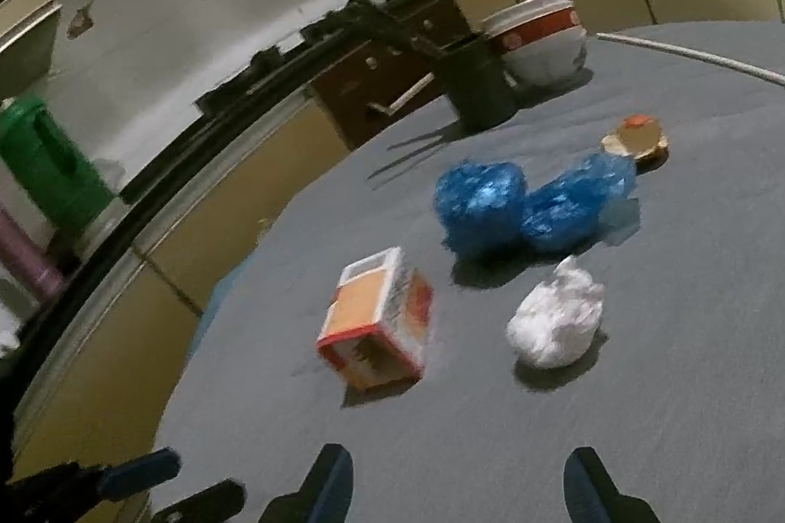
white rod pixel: column 783, row 81
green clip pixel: Not in frame.
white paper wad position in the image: column 556, row 317
